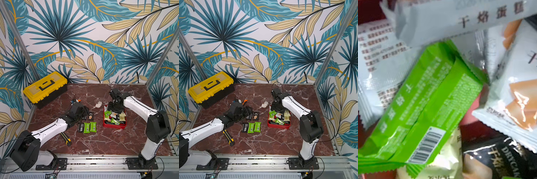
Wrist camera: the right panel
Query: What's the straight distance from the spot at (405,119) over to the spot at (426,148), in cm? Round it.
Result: 3 centimeters.
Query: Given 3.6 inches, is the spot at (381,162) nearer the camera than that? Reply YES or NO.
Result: NO.
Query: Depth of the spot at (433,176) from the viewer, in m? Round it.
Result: 0.17 meters.
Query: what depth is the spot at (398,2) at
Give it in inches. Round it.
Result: 3 inches.
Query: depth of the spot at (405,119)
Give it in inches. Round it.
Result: 5 inches.
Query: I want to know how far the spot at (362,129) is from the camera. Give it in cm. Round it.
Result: 14 centimeters.
